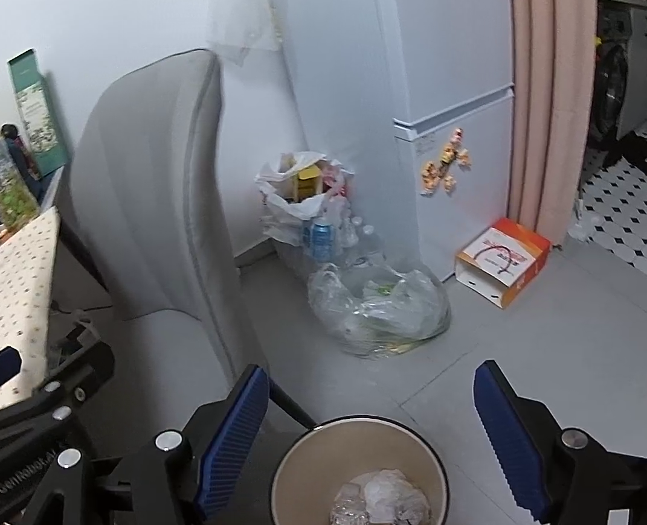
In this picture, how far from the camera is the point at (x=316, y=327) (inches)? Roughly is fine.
The camera is 46 in from the point at (x=316, y=327).
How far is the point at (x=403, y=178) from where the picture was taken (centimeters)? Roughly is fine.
Maybe 90 cm.
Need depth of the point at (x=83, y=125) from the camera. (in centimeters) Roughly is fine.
The camera is 86 cm from the point at (x=83, y=125).
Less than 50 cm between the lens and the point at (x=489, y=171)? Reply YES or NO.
NO
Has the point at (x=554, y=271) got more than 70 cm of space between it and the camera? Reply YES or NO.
YES
